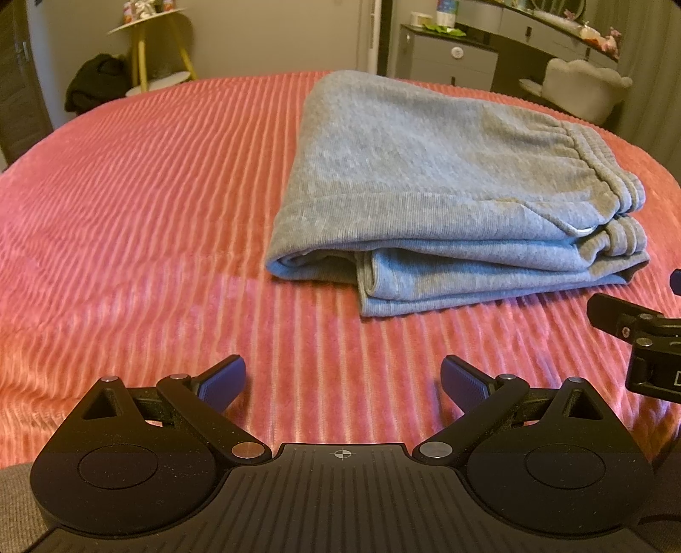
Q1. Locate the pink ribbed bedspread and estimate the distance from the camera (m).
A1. (x=128, y=204), 0.25 meters

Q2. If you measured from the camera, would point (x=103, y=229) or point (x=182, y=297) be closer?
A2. Point (x=182, y=297).

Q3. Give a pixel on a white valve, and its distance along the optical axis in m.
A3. Not in the image.

